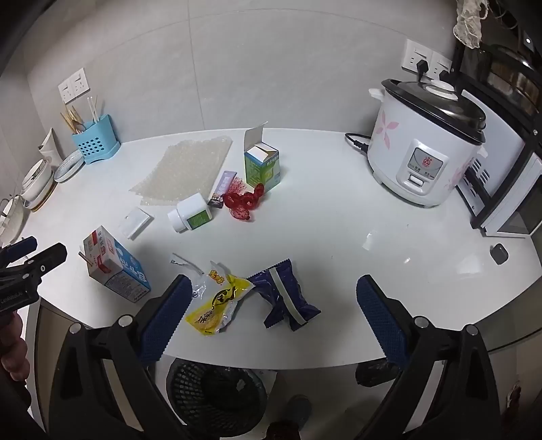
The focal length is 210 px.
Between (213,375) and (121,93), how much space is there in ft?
3.187

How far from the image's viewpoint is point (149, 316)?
6.4cm

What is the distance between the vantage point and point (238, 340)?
235mm

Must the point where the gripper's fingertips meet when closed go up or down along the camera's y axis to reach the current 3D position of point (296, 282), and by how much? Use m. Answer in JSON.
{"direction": "down", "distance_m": 0.041}

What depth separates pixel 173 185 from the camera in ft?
1.311

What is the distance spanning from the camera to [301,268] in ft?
0.974

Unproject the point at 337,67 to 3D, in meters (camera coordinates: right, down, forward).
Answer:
(0.149, -0.373, 0.383)

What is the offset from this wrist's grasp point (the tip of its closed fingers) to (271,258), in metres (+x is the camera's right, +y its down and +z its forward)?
(-0.006, 0.017, 0.178)

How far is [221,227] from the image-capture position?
0.338 metres

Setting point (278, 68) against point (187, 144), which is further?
point (187, 144)

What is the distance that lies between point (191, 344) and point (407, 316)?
26.2cm

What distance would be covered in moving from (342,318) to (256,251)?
0.160 metres

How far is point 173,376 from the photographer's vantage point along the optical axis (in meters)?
0.416

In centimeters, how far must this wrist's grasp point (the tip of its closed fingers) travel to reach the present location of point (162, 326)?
7.8

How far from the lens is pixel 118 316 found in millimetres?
235

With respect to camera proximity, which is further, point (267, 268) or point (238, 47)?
point (238, 47)

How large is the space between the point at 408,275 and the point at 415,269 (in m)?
0.020

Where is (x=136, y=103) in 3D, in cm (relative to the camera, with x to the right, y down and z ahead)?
(-40.6, -34.9, 43.6)

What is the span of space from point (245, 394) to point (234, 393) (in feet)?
0.137

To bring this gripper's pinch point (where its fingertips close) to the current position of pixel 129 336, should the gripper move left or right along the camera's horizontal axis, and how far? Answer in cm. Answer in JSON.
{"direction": "left", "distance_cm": 5.2}

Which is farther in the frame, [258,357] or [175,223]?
[175,223]

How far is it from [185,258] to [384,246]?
328 millimetres

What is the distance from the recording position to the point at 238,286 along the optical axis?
258 mm

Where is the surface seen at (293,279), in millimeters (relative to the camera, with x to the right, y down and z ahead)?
(23, 73, 261)

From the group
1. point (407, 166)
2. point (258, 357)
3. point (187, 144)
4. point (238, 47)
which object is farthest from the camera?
point (187, 144)

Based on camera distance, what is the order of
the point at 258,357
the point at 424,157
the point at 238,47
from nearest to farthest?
the point at 258,357 < the point at 424,157 < the point at 238,47

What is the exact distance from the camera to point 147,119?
486mm
